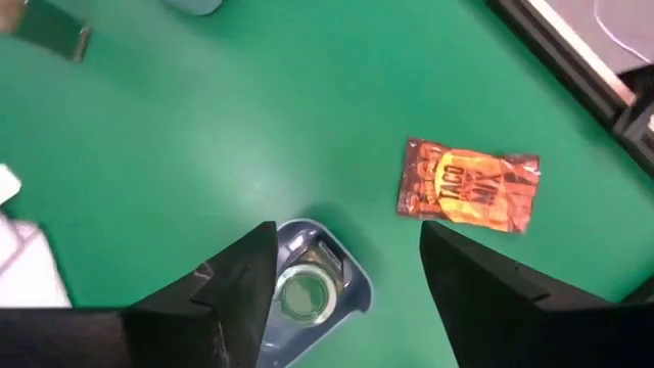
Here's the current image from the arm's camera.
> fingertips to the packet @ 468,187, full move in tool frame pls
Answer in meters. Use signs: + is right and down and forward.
+0.126, +0.061, +0.200
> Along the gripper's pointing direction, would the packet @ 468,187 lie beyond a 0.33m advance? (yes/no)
No.
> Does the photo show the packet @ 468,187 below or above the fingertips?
Above.
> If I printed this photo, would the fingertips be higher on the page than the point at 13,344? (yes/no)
Yes.
